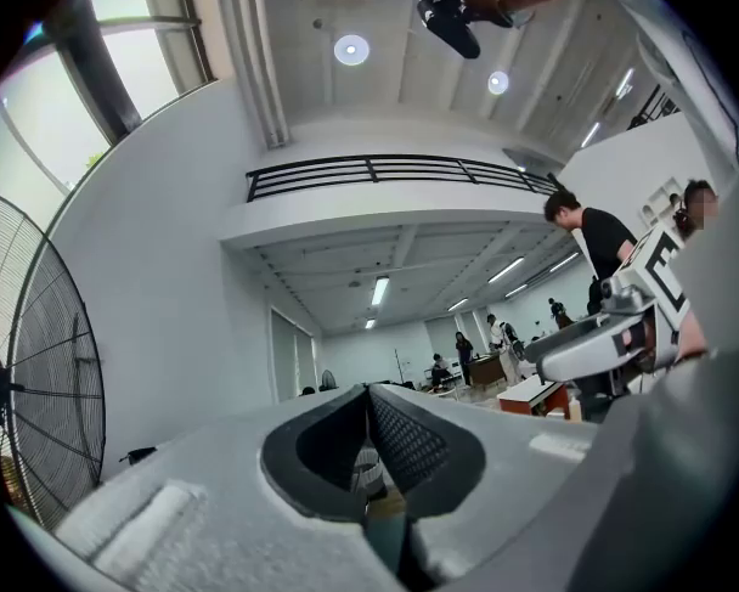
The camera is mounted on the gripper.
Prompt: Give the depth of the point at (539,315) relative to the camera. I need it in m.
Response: ~5.09 m.

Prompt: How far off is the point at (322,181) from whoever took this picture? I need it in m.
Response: ~2.09 m.

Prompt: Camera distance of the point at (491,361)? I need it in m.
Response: ~4.01 m.

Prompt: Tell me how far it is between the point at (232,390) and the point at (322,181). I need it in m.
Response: ~2.51 m.

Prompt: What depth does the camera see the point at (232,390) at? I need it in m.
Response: ~1.28 m.

